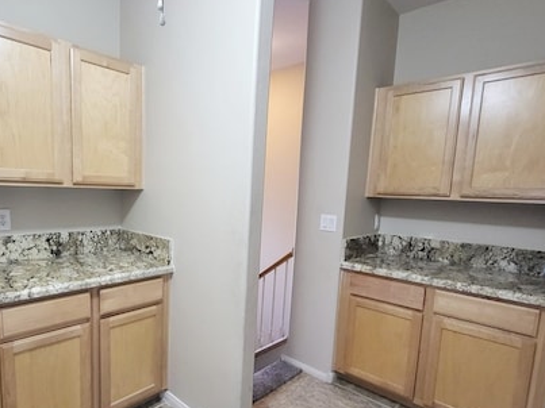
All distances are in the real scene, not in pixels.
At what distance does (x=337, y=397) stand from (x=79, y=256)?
6.47 ft

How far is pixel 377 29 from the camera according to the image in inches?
104

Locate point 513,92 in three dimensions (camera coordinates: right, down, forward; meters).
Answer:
(1.28, -0.58, 2.26)

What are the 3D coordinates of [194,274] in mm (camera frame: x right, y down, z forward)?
(-452, 407, 1835)

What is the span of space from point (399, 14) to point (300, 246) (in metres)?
1.85

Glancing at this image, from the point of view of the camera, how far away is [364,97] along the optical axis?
2548 mm

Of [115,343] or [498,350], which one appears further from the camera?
[498,350]

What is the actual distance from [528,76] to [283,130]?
7.37 ft

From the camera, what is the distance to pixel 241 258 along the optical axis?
5.38ft

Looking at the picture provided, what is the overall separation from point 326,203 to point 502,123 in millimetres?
1036

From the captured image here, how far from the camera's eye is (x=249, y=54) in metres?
1.63

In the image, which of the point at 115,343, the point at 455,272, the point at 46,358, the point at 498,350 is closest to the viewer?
the point at 46,358

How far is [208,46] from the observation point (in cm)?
178

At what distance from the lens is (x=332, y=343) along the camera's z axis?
2466 mm

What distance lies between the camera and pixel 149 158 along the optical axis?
6.78 ft

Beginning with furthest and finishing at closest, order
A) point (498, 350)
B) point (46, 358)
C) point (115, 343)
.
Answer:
point (498, 350) > point (115, 343) > point (46, 358)

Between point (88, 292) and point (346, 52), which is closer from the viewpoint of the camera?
point (88, 292)

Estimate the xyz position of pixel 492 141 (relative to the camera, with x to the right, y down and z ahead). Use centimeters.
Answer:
(122, -33, 230)

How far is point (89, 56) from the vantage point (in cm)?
182

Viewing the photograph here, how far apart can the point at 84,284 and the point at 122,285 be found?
0.75ft

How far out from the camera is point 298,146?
13.0ft

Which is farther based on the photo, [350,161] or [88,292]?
[350,161]

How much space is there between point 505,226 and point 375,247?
30.7 inches
